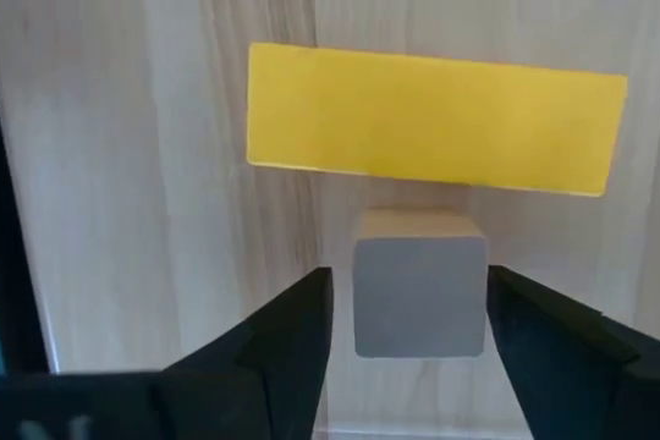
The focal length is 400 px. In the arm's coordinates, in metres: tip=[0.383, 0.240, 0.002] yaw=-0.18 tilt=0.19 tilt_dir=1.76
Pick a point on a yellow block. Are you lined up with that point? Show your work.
Yellow block: pixel (402, 116)
Spot straight below the gripper: (410, 283)
Gap right in the image ≈ -0.003 m
Gap up in the image ≈ 0.044 m
Image right, in the arm's axes = (cos(yaw), sin(yaw)) = (cos(-0.18), sin(-0.18)) = (0.984, -0.179)
Image up, in the arm's axes = (-sin(yaw), cos(yaw)) = (0.179, 0.984)
Move = gap right * image right + gap up * image up = -0.003 * (0.984, -0.179) + 0.044 * (0.179, 0.984) = (0.005, 0.044) m
Target = tip + move = (0.383, 0.240) + (0.005, 0.044) = (0.388, 0.284) m
Length of the move = sqrt(0.005^2 + 0.044^2) = 0.044 m
Lined up (within 0.02 m)? 0.044 >= 0.02, so no
